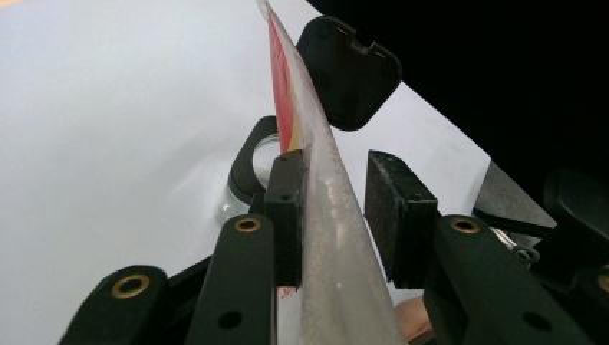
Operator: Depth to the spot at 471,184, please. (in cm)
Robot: 41.4 centimetres
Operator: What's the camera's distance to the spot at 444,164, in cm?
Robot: 41.2 centimetres
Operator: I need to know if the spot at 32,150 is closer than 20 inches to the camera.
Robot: Yes
